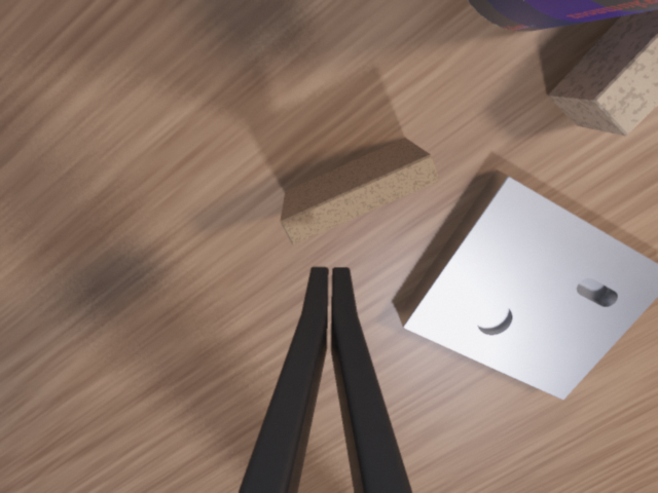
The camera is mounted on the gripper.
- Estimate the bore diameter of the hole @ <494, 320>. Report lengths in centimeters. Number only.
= 2
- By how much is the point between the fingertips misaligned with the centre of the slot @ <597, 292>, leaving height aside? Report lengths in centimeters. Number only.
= 16
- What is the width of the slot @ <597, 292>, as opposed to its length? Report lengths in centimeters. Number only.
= 1
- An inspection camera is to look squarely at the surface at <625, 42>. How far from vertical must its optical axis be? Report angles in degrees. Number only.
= 90
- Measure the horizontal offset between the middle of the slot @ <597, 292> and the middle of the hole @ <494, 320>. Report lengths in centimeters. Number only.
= 6
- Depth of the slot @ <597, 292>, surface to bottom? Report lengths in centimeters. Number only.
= 1
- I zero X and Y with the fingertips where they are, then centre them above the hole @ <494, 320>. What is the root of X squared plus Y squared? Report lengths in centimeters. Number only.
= 11
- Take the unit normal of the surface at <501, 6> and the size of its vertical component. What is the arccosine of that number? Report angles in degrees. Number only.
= 90
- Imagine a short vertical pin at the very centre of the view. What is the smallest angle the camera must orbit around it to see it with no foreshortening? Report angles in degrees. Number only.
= 67
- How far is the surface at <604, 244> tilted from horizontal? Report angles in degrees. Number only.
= 0
